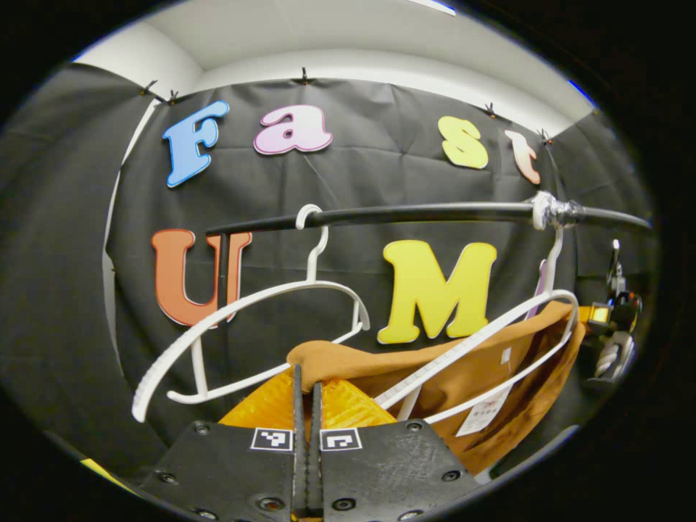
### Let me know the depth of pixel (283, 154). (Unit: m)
0.530

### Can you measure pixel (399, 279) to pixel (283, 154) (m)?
0.458

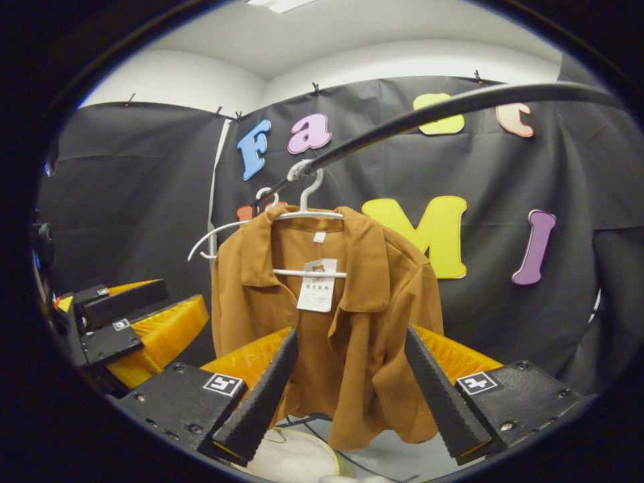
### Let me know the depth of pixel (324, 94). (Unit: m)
0.834

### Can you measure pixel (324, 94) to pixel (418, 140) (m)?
0.564

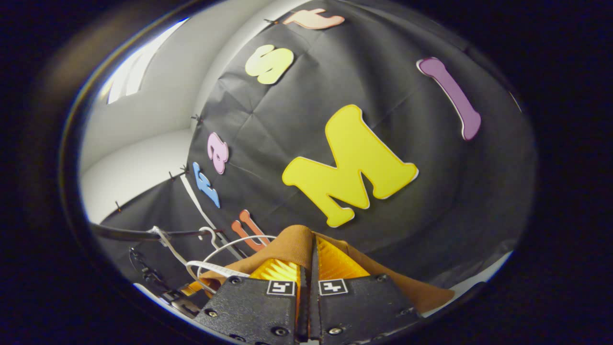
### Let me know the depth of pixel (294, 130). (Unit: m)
0.473

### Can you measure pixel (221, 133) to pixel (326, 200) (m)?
0.624

